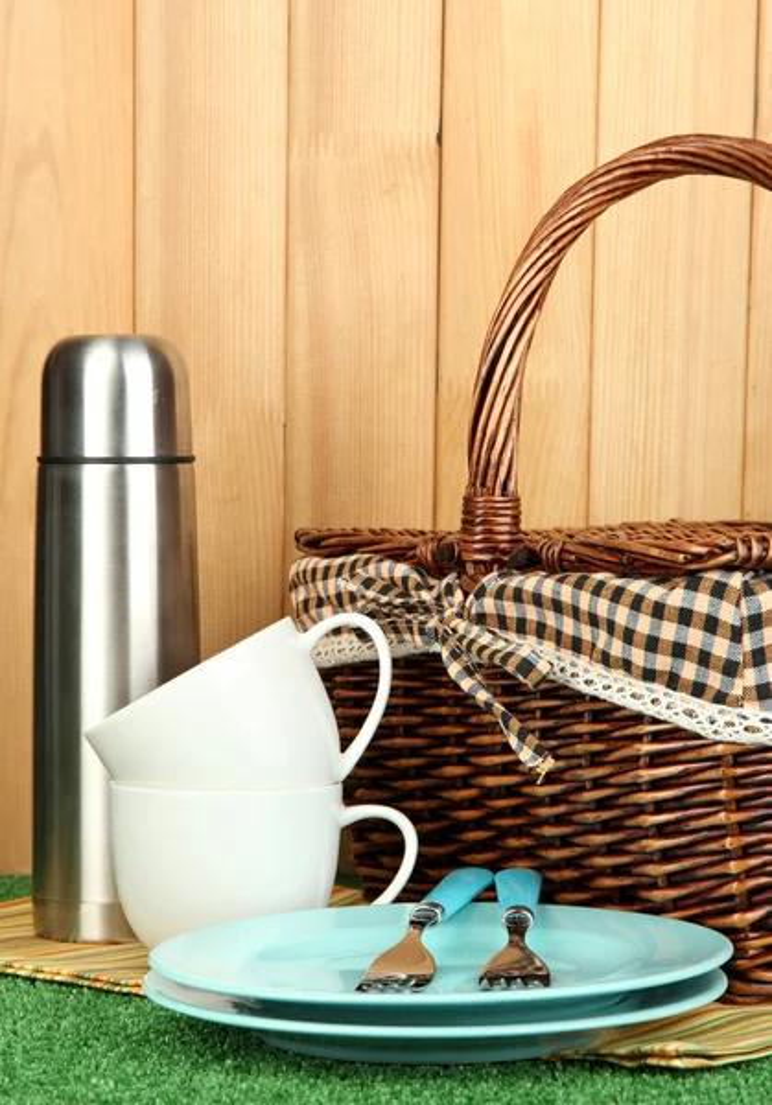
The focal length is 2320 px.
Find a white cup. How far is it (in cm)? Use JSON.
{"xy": [244, 717], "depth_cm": 91.2}
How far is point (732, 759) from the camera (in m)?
0.898
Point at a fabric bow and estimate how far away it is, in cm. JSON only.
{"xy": [452, 639], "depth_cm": 94.8}
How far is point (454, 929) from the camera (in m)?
0.907
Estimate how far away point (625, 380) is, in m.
1.181
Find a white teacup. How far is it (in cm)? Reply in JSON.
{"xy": [233, 853], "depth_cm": 91.2}
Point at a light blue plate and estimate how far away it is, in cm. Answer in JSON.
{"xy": [443, 1037], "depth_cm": 81.3}
